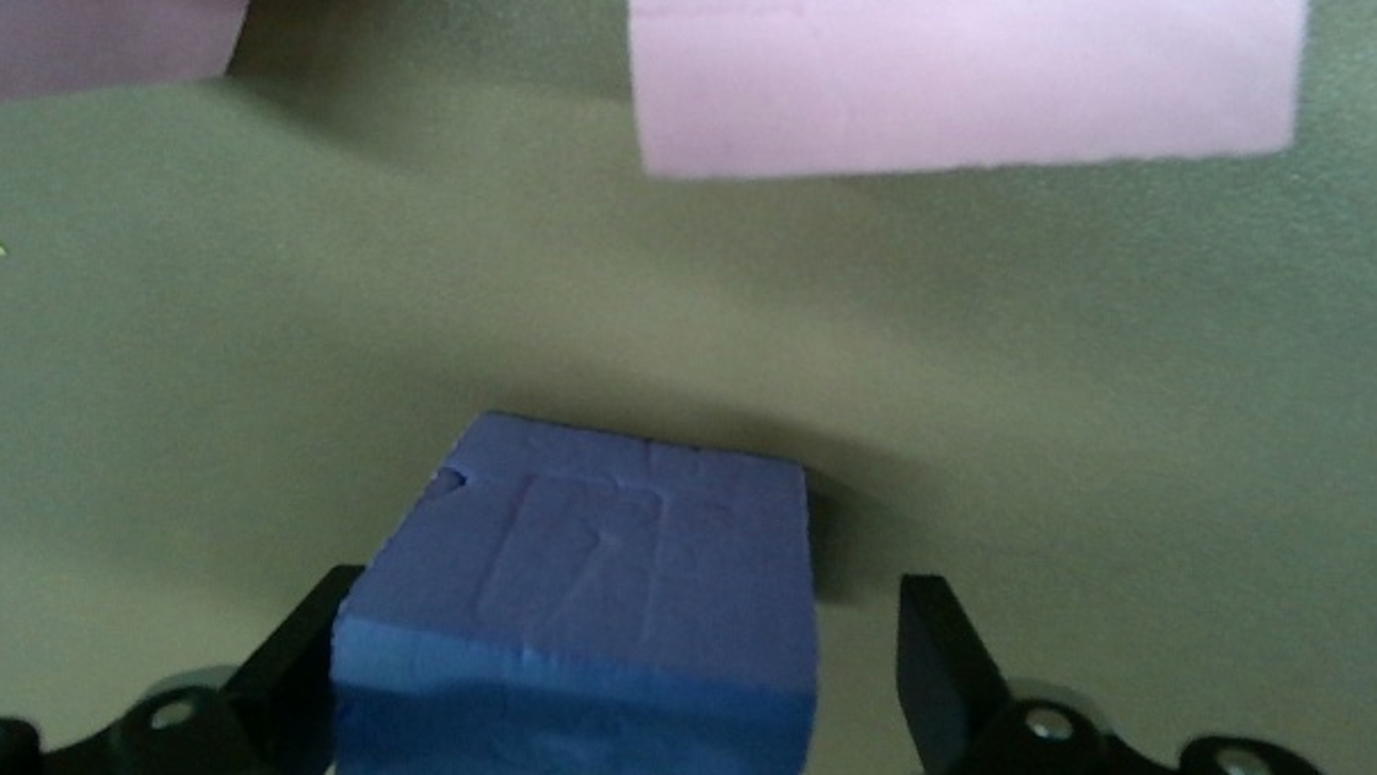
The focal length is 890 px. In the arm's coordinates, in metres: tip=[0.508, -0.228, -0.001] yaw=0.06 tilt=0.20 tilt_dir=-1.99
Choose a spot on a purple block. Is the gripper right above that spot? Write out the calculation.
Purple block: pixel (580, 632)
Spot straight below the gripper: (645, 597)
Offset right in the picture ≈ 0.001 m
Offset up in the picture ≈ 0.033 m (measured in the arm's xy plane; from this camera angle, the point appears below the landing spot)
Picture right, in the arm's axes = (cos(yaw), sin(yaw)) = (cos(0.06), sin(0.06)) = (0.998, 0.060)
Picture up, in the arm's axes = (-sin(yaw), cos(yaw)) = (-0.060, 0.998)
Move = offset right × picture right + offset up × picture up = 0.001 × (0.998, 0.060) + 0.033 × (-0.060, 0.998) = (-0.001, 0.033) m
Goal = tip + move = (0.508, -0.228) + (-0.001, 0.033) = (0.507, -0.195) m
Distance to move = √((-0.001)² + 0.033²) = 0.033 m
Lined up (within 0.02 m)? 0.033 ≥ 0.02, so no
